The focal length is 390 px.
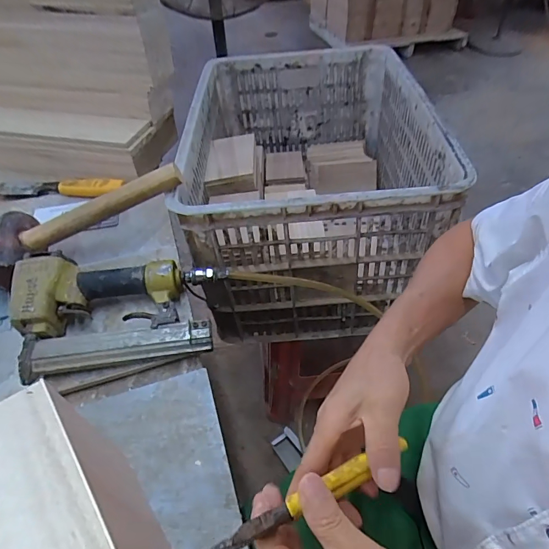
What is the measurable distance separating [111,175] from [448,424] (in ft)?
2.207

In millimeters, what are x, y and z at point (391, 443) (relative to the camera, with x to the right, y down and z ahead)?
(79, 114, 251)

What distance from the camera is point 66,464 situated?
0.244 metres

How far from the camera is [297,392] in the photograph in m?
0.994

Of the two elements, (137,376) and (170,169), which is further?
(170,169)

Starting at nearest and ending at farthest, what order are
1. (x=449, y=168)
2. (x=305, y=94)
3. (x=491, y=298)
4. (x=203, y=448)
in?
1. (x=491, y=298)
2. (x=203, y=448)
3. (x=449, y=168)
4. (x=305, y=94)

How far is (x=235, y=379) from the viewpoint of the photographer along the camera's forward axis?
1176 millimetres

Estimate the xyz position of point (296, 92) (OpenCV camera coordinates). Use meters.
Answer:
(0.056, -0.441, 0.976)

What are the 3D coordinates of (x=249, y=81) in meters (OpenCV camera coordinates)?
(-0.056, -0.460, 0.971)

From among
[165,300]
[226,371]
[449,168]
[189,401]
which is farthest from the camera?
[226,371]

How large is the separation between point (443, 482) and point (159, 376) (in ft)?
1.109

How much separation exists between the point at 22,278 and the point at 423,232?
53.0cm

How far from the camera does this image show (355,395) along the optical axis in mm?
275

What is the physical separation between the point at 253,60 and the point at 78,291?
0.692 m

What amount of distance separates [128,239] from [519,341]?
557 millimetres

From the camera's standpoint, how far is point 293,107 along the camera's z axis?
3.304ft

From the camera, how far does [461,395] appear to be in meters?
0.293

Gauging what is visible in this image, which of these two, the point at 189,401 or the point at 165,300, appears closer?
the point at 189,401

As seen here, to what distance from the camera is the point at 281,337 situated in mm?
723

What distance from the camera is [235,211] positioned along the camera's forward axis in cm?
52.2

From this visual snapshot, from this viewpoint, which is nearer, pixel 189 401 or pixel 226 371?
pixel 189 401

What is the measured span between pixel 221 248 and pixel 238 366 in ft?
2.321

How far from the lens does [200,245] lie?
0.576 m
